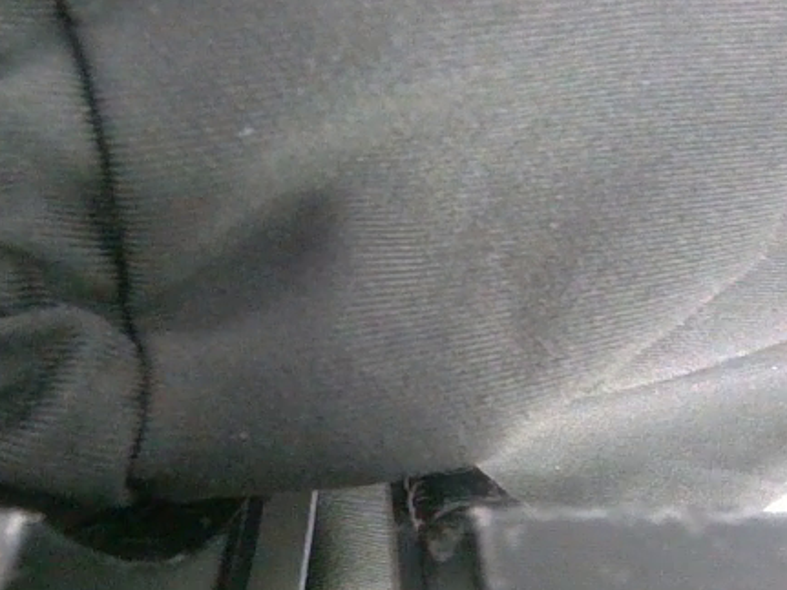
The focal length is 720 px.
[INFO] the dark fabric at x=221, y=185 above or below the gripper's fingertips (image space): Above.
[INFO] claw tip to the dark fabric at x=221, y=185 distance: 9.1 centimetres.
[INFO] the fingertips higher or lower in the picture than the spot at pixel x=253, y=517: Higher.
